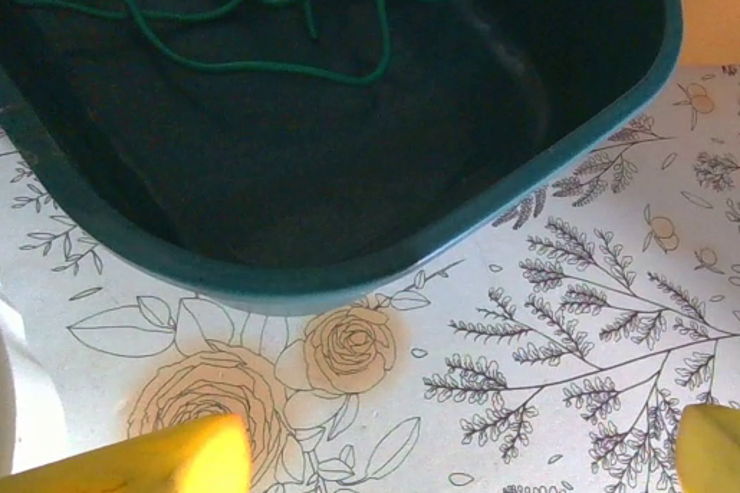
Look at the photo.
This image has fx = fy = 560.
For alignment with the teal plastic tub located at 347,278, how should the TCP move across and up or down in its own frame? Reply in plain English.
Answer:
Needs 2.1 centimetres left and 2.1 centimetres up to point at the teal plastic tub located at 347,278.
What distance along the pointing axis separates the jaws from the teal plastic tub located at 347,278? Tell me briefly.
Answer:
1.8 centimetres forward.
